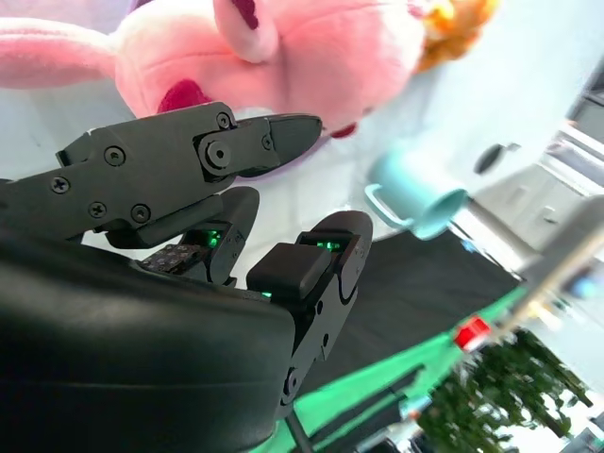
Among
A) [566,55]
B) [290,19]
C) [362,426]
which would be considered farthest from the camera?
[362,426]

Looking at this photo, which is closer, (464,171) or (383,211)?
(383,211)

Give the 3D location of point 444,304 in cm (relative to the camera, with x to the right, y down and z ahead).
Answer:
(36.0, 19.3, 95.1)

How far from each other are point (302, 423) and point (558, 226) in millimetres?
1295

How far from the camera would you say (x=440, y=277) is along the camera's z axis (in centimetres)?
98.8

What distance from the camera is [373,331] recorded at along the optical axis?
88.0 centimetres

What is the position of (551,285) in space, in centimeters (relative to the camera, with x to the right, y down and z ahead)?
(105.1, 24.0, 156.8)

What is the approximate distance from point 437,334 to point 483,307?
0.547ft

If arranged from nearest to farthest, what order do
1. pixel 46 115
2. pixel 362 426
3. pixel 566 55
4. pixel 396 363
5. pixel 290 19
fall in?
pixel 290 19 → pixel 46 115 → pixel 566 55 → pixel 396 363 → pixel 362 426

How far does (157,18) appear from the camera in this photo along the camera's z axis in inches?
6.57

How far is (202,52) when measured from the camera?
17.1 cm

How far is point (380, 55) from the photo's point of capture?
198mm

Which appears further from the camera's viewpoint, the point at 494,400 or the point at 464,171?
the point at 494,400

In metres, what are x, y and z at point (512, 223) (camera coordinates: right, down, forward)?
(0.936, -0.027, 1.661)

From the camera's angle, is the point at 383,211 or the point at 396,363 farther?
the point at 396,363

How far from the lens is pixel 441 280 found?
98.5 centimetres

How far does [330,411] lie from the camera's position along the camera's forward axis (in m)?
0.94

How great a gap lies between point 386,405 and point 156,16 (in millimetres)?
1354

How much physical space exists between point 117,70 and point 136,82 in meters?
0.01

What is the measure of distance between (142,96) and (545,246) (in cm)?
176.7

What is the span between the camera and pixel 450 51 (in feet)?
1.11

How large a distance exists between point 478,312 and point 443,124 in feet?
2.17

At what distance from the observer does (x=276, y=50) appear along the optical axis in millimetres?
179
